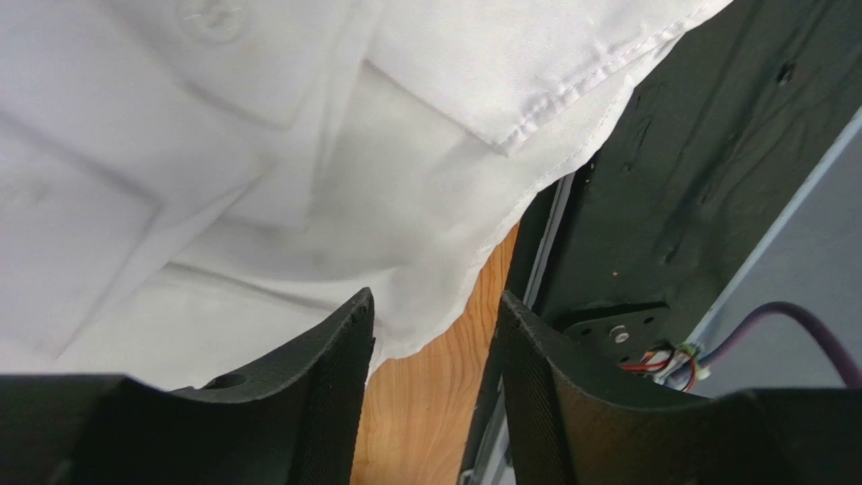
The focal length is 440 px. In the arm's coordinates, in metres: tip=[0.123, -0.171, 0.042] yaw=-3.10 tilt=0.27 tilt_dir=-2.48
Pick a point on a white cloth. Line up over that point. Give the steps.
White cloth: pixel (426, 184)
Going straight down, the gripper lands at: (415, 233)
Offset right in the picture ≈ 0.005 m
Offset up in the picture ≈ 0.023 m
Picture right, in the arm's axes = (cos(yaw), sin(yaw)) = (cos(-3.10), sin(-3.10)) = (-0.999, -0.042)
Picture up, in the arm's axes = (-sin(yaw), cos(yaw)) = (0.042, -0.999)
Move = offset right · picture right + offset up · picture up = 0.005 · (-0.999, -0.042) + 0.023 · (0.042, -0.999) = (-0.004, -0.023) m
Goal = tip + move = (0.123, -0.171) + (-0.004, -0.023) = (0.119, -0.194) m
Distance to move = √((-0.004)² + (-0.023)²) = 0.023 m
Lined up before moving (within 0.02 m)? 0.023 ≥ 0.02, so no
